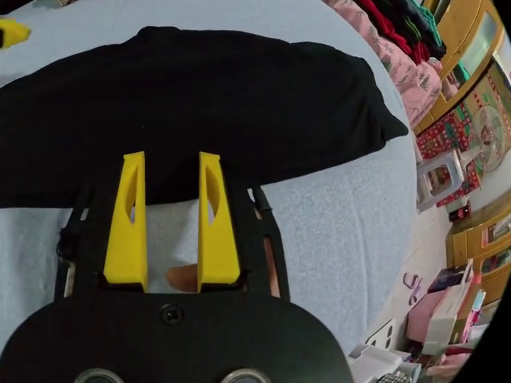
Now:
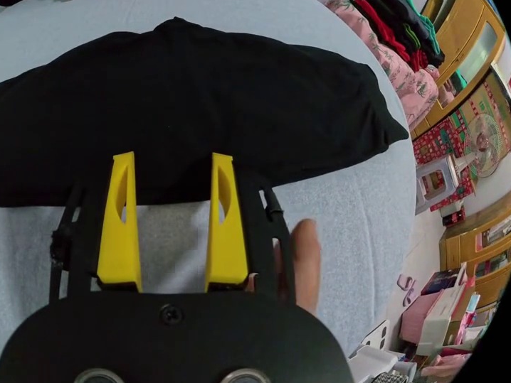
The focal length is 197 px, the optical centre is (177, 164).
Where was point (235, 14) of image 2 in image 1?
[223, 12]
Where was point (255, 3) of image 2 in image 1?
[246, 1]
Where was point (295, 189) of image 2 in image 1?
[276, 189]
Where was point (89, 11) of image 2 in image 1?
[80, 16]
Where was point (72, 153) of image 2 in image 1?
[55, 156]
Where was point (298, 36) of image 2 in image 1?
[289, 31]
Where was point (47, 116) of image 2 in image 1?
[34, 121]
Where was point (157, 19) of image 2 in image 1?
[144, 22]
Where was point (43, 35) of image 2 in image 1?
[36, 42]
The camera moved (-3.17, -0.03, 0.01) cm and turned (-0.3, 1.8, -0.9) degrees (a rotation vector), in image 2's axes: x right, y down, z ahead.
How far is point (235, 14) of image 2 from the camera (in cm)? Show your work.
Match in image 1: (223, 12)
Lens distortion: too large to triangulate
Depth ≈ 33.9 cm
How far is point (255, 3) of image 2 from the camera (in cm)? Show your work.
Match in image 1: (246, 1)
Lens distortion: too large to triangulate
Depth ≈ 37.6 cm
